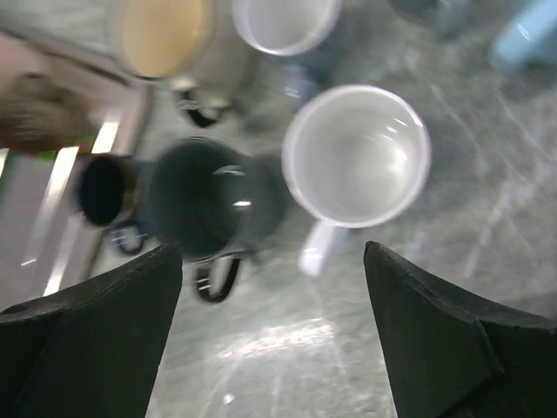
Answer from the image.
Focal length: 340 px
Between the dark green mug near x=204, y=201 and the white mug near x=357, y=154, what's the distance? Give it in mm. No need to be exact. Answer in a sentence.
The distance separating the dark green mug near x=204, y=201 and the white mug near x=357, y=154 is roughly 148 millimetres.
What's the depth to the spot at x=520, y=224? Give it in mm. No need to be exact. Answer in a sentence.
The estimated depth of the spot at x=520, y=224 from the camera is 261 millimetres.
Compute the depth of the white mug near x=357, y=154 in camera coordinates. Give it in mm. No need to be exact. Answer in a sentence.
The range from the camera to the white mug near x=357, y=154 is 298 millimetres.
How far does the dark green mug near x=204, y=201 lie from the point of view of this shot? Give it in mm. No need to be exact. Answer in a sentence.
The dark green mug near x=204, y=201 is at a depth of 328 millimetres.
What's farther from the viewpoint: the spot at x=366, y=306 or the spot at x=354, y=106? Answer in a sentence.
From the camera's viewpoint, the farther of the spot at x=366, y=306 and the spot at x=354, y=106 is the spot at x=366, y=306.
